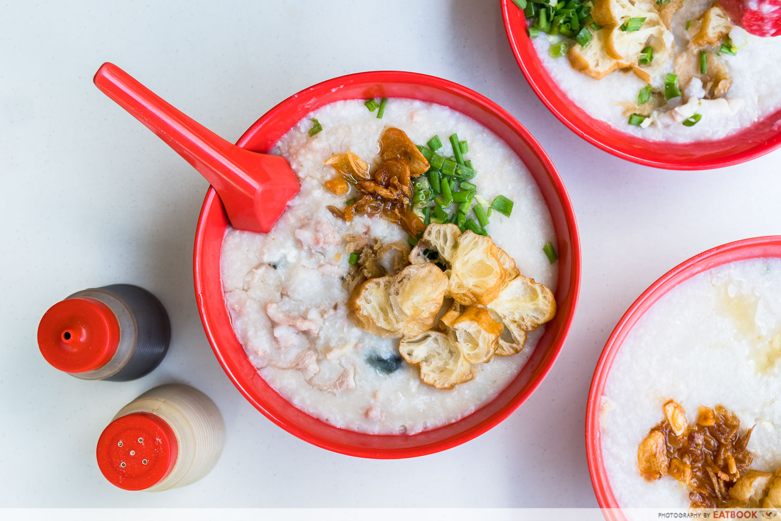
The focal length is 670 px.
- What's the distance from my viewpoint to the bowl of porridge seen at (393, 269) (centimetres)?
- 32.5 cm
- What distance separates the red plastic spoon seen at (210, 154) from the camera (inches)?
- 11.3 in
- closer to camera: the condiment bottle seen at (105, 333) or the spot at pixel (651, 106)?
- the condiment bottle seen at (105, 333)
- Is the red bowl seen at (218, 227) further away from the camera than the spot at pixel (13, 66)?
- nope
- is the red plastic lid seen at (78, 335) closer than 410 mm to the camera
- yep
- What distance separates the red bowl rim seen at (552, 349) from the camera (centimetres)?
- 31.0 cm
